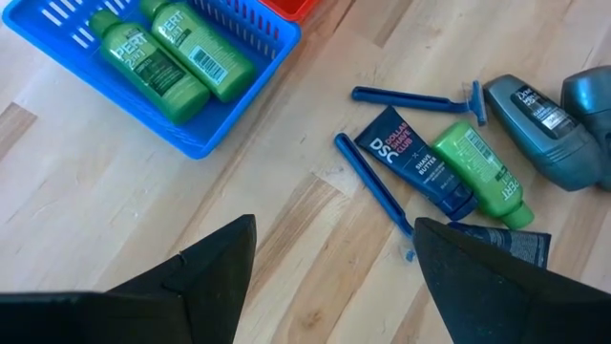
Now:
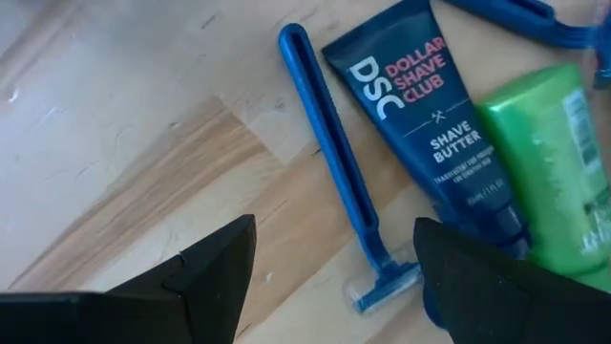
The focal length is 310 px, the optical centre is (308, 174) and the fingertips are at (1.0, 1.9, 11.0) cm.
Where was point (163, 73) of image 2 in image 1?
[286, 167]
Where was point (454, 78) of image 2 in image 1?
[416, 137]
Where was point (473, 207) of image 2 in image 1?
[444, 189]
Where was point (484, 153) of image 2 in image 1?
[440, 165]
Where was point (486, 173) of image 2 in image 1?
[444, 173]
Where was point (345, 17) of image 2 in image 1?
[360, 125]
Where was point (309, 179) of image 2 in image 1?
[364, 201]
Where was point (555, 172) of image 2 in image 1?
[474, 165]
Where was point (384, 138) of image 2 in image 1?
[394, 171]
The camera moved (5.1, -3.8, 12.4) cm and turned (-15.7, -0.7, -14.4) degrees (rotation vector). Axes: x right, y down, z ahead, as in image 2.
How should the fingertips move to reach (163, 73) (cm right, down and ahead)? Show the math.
Same point in image 1: (286, 167)
Lens distortion: small
With the camera's turn undone = (286, 167) rotated by (15.7, 0.7, 14.4) degrees = (302, 75)
Shift in x = 302 - 163 = 139 px
Pixels from centre = 302 - 308 = -6 px
Depth = (focal length * move right - pixels from centre * move ahead) / shift = (310 * 5.1 - (-6) * 12.4) / 139 = (1581 - (-74.4)) / 139 = 1655.4 / 139 = 11.9 cm
Right of the camera = (x - centre x) * depth / focal length = (163 - 308) * 11.9 / 310 = -5.6 cm
Down from the camera = (y - centre y) * depth / focal length = (73 - 174) * 11.9 / 310 = -3.9 cm
From the fingertips = (right, down, depth) - fingertips = (-5.6, -3.9, 11.9) - (1.0, 1.9, 11.0) = (-6.6, -5.8, 0.9) cm
Between the fingers? no
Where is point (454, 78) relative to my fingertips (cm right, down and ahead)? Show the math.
Same point in image 1: (416, 137)
Lens distortion: small
With the camera's turn undone = (416, 137) rotated by (15.7, 0.7, 14.4) degrees = (444, 78)
Shift in x = 444 - 454 = -10 px
Pixels from centre = 444 - 308 = 136 px
Depth = (focal length * move right - pixels from centre * move ahead) / shift = (310 * 5.1 - 136 * 12.4) / (-10) = (1581 - 1686.4) / (-10) = -105.4 / (-10) = 10.5 cm
Right of the camera = (x - centre x) * depth / focal length = (454 - 308) * 10.5 / 310 = 4.9 cm
Down from the camera = (y - centre y) * depth / focal length = (78 - 174) * 10.5 / 310 = -3.3 cm
From the fingertips = (right, down, depth) - fingertips = (4.9, -3.3, 10.5) - (1.0, 1.9, 11.0) = (3.9, -5.2, -0.5) cm
Between the fingers? no
